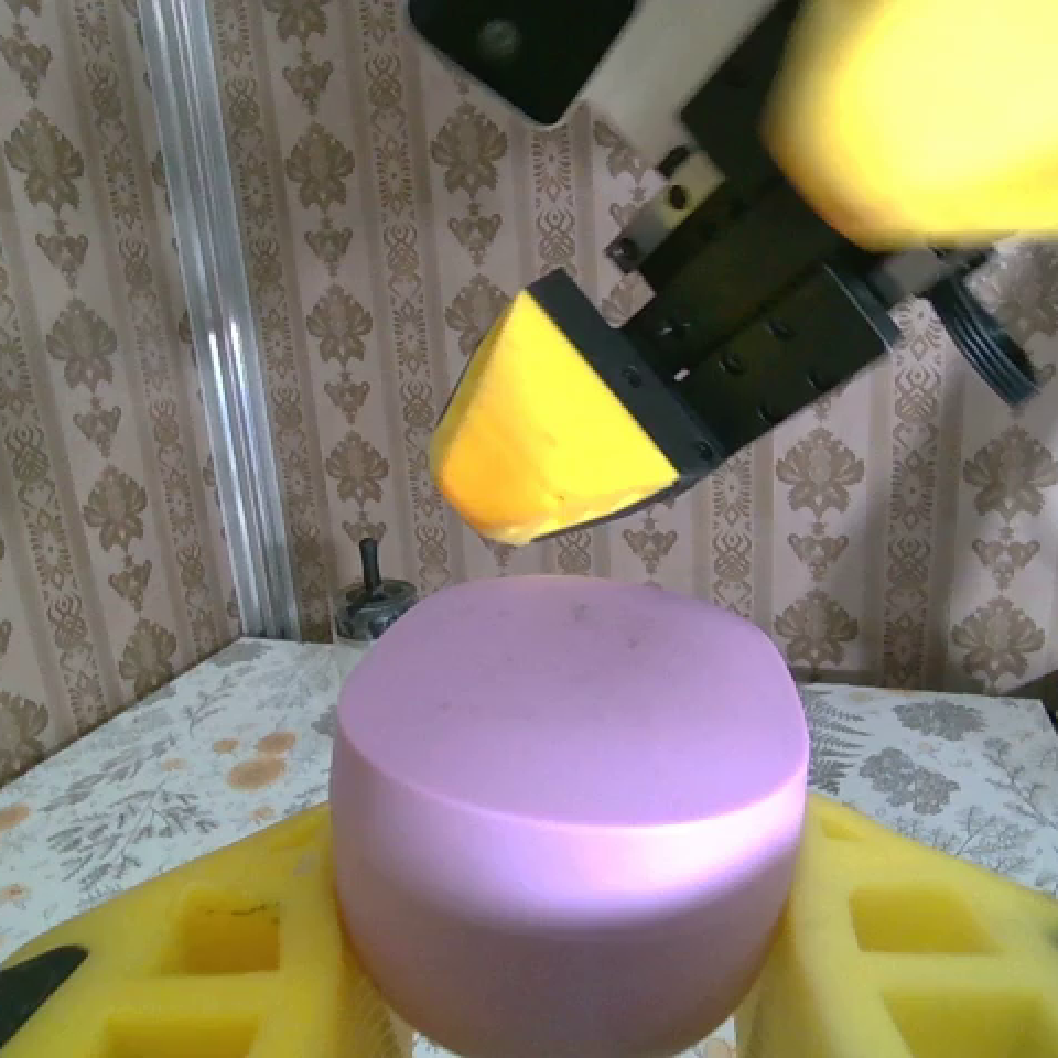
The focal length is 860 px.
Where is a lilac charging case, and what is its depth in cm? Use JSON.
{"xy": [565, 799], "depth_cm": 5.6}
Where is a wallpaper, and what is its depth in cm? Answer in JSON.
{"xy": [36, 574], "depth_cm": 64.5}
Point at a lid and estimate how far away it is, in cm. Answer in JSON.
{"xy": [369, 605], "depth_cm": 60.0}
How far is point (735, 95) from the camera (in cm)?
17.0
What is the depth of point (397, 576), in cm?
84.0
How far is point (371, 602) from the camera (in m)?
0.60
